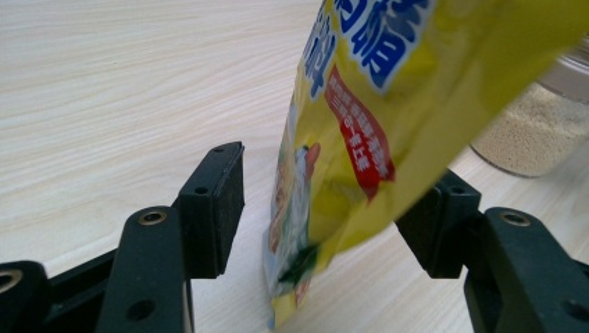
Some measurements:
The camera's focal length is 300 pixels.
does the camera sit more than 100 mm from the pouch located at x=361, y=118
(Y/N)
N
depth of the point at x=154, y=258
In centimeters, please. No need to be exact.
approx. 6 cm
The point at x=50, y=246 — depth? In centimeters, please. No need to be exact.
approx. 17 cm
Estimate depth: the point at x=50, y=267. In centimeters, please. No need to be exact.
approx. 16 cm
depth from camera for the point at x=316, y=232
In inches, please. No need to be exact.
approx. 3 in
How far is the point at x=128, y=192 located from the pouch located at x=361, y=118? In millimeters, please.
approx. 178 mm
